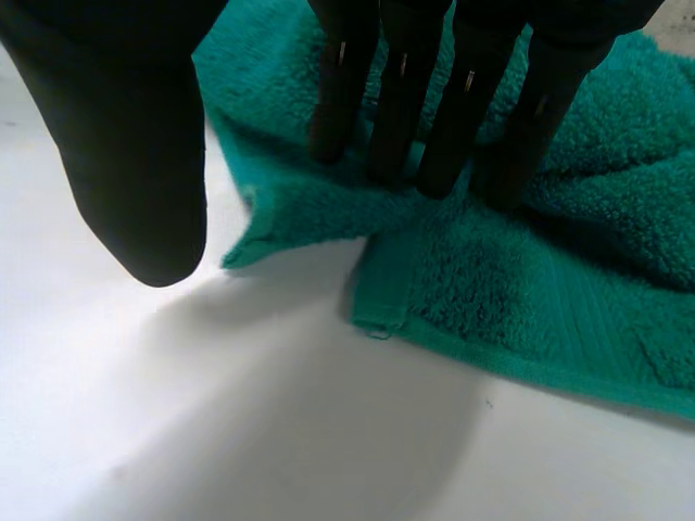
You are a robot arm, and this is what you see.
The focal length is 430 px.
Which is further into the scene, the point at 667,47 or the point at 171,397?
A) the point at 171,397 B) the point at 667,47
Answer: B
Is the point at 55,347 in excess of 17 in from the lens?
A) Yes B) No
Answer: B
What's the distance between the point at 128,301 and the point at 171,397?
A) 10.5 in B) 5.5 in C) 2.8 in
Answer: C
